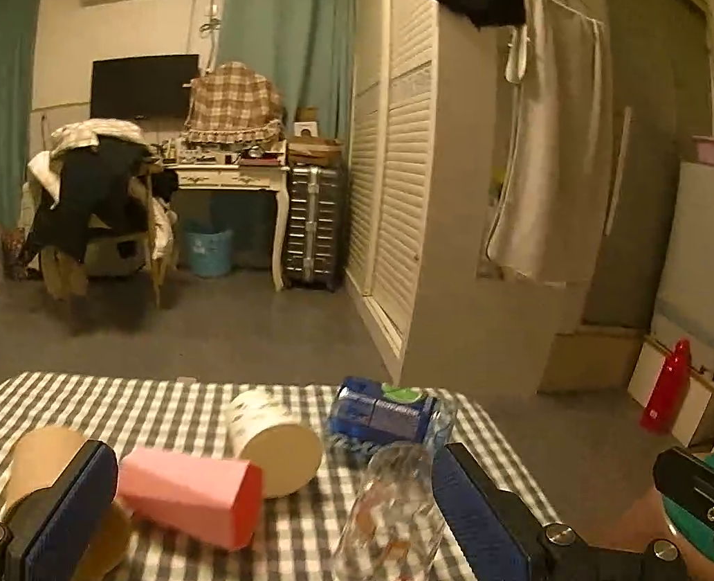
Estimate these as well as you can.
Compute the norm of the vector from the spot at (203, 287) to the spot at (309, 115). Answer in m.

Roughly 1.27m

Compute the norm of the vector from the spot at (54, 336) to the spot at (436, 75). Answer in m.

Roughly 1.83m

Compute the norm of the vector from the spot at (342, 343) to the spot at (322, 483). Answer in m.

Roughly 1.54m

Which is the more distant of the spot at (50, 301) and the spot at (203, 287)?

The spot at (203, 287)

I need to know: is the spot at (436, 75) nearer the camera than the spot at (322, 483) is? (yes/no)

No

